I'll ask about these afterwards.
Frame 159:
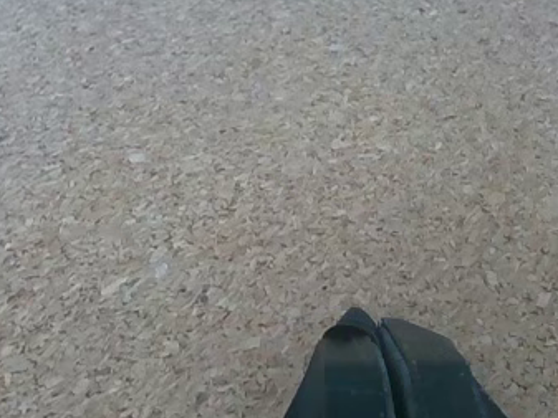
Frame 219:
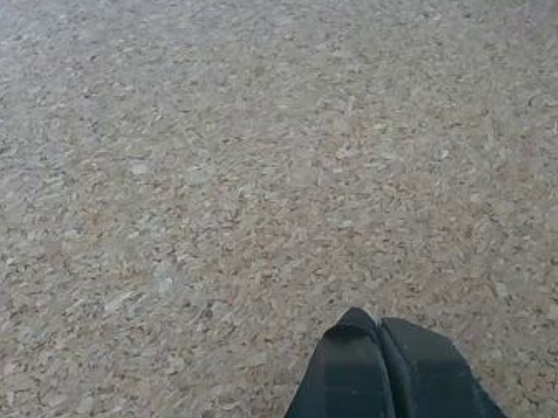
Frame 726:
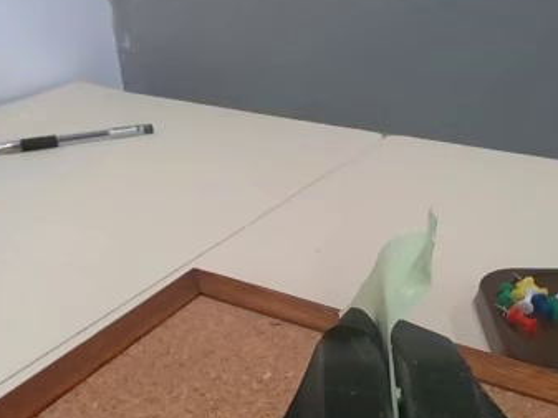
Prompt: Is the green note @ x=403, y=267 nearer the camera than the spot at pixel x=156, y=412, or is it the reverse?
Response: The green note @ x=403, y=267.

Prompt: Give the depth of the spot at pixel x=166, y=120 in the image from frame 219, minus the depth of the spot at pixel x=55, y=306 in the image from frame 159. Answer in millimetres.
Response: 40 mm.

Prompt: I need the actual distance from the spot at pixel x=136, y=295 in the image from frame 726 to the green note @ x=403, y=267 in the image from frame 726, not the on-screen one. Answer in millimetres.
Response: Around 264 mm.

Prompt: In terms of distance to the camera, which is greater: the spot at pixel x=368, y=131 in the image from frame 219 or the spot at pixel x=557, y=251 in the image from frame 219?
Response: The spot at pixel x=368, y=131 in the image from frame 219.

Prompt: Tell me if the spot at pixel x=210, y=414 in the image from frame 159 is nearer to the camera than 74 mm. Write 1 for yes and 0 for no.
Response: 0

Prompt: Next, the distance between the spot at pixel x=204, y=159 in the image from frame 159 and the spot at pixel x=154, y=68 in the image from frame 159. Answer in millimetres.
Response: Around 41 mm.

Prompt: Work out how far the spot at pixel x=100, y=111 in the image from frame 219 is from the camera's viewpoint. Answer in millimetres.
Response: Around 161 mm.

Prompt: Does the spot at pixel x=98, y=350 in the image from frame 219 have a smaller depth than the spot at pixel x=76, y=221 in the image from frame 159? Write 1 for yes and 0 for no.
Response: 1

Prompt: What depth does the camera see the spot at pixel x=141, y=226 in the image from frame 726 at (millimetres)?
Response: Around 425 mm.

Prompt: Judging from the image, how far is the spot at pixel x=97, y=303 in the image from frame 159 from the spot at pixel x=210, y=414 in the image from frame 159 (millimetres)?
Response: Around 32 mm.

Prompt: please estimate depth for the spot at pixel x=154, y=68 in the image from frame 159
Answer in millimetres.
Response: Around 173 mm.

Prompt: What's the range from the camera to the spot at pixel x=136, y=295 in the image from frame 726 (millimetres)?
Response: Around 343 mm.

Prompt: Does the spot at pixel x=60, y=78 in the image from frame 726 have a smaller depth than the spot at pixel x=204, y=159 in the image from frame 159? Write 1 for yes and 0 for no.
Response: 0

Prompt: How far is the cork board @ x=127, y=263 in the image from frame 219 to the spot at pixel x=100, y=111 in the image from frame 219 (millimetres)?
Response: Around 52 mm.

